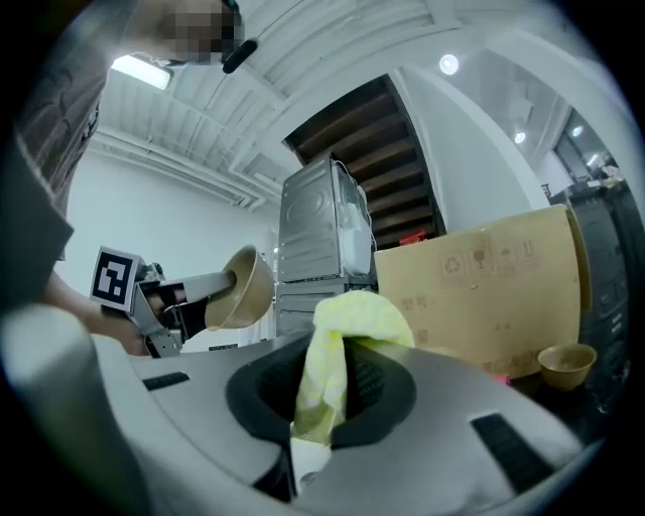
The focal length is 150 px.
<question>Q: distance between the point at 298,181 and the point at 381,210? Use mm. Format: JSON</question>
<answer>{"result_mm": 1146}</answer>
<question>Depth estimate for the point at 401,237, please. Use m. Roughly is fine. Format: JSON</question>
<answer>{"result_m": 1.91}</answer>
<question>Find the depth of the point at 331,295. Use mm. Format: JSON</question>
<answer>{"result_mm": 696}</answer>
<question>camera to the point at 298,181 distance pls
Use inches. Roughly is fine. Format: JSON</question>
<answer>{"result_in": 40}</answer>
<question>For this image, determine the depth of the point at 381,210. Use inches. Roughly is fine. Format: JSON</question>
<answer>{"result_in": 69}</answer>
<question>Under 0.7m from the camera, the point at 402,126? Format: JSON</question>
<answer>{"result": false}</answer>
